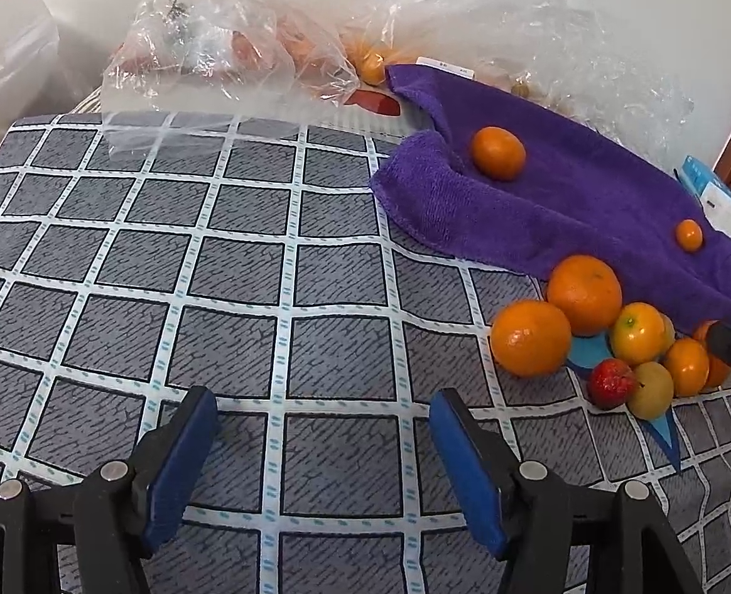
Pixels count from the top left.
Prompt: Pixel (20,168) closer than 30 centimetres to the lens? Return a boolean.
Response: True

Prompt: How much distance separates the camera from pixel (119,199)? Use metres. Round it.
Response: ~0.16 metres

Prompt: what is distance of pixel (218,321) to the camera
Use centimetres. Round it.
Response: ~13 centimetres

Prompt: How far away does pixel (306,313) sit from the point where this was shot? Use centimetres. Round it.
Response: ~14 centimetres

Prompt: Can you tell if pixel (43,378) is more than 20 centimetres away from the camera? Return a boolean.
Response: False

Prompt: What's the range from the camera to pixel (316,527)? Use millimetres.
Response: ~97 millimetres

